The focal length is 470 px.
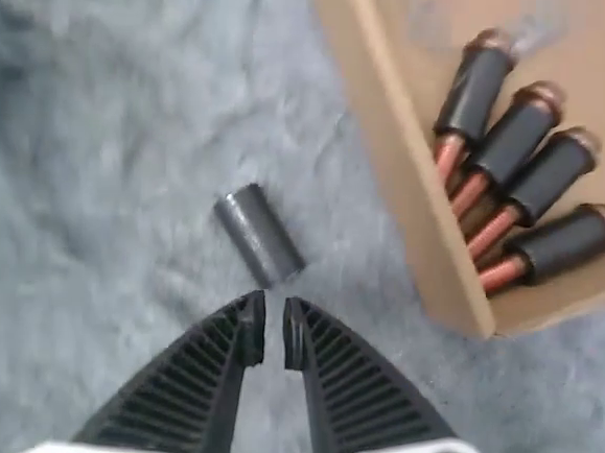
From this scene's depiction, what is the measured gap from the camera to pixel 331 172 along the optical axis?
0.189m

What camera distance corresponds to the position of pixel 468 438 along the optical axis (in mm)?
184

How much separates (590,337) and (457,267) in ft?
0.310

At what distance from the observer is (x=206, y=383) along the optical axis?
0.318 ft

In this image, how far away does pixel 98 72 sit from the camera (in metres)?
0.179

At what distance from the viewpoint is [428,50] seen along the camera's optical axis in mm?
202

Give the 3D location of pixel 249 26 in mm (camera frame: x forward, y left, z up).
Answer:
(191, 21, 81)

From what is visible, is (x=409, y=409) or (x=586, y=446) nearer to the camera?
(x=409, y=409)

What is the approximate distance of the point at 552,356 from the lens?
7.67 inches

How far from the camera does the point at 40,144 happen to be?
0.561ft

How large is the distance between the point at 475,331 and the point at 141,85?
15.0cm

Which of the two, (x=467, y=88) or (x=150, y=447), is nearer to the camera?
(x=150, y=447)

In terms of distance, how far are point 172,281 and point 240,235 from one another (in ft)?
0.099

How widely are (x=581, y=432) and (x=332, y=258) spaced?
0.126 metres

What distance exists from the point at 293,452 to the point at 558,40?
0.206 m

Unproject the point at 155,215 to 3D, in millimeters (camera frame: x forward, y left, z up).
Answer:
(175, 55, 4)

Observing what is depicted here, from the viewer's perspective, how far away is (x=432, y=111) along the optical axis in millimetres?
200

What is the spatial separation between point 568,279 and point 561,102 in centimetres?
6.9

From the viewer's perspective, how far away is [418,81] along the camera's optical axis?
20.0 cm

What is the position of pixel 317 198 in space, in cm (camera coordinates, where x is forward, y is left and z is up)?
(18.6, -0.6, 1.1)

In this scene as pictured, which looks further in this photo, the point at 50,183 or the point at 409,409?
the point at 50,183
